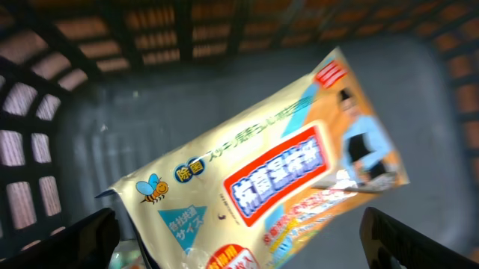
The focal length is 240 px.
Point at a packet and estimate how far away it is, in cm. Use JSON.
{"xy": [232, 201], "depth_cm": 16.7}
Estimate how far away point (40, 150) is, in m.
0.16
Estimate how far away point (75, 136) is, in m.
0.18
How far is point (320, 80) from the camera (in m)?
0.19
